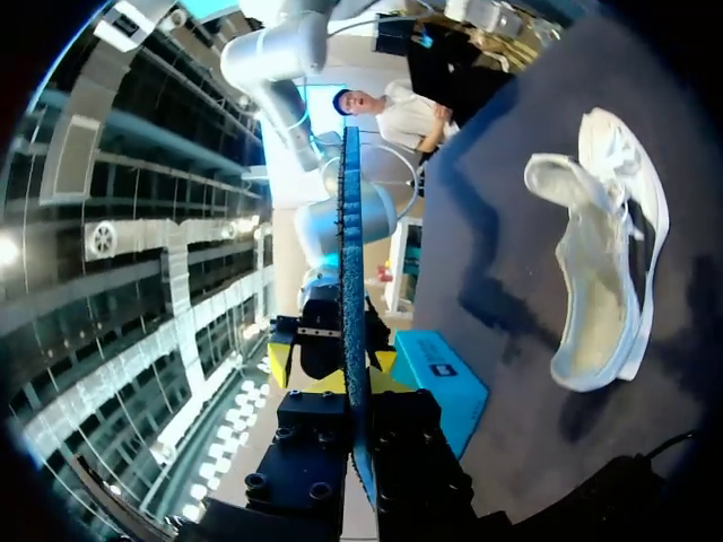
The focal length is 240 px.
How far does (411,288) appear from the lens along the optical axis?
2.014 metres

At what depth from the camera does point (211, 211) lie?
4.782 m

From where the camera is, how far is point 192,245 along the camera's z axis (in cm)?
425.4

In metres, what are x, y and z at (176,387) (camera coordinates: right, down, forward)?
(-3.972, 2.424, 3.631)

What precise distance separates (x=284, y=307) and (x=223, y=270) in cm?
381.2

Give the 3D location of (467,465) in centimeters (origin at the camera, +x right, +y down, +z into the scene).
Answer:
(24.4, 43.1, 37.4)

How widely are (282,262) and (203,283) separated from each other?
3.635 metres

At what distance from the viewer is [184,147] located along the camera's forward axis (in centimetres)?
329.5

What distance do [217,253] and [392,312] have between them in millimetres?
4901

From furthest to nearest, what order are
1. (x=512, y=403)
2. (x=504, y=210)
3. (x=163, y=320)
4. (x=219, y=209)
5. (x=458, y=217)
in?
(x=219, y=209) → (x=163, y=320) → (x=458, y=217) → (x=504, y=210) → (x=512, y=403)

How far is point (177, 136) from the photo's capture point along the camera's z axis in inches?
117.02

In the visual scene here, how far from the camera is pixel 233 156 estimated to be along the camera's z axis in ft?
16.440

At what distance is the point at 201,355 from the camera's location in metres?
4.585

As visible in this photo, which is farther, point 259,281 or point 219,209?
point 259,281

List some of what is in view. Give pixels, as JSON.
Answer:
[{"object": "shoe", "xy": [599, 272]}, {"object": "insole", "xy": [353, 272]}]

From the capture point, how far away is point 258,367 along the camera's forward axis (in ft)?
20.019

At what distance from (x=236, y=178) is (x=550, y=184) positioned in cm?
677.6

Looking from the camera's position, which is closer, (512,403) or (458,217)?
(512,403)
